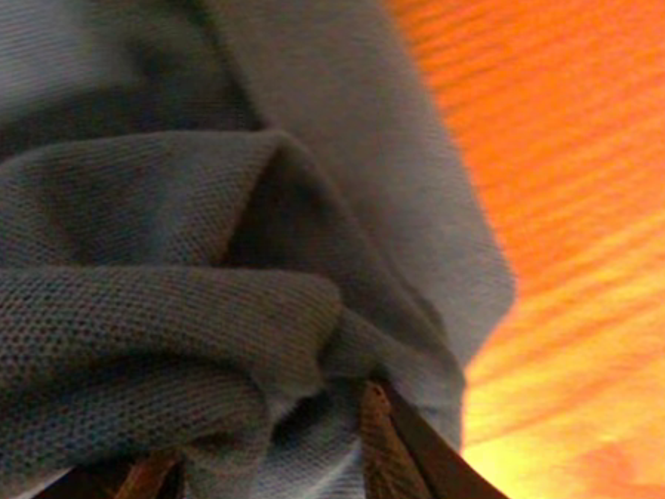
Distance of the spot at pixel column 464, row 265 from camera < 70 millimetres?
no
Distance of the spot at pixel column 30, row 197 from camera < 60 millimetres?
no
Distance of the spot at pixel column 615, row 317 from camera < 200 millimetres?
yes
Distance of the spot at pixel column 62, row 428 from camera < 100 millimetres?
yes
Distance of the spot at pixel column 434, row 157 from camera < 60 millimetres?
no
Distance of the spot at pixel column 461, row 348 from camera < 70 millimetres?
no
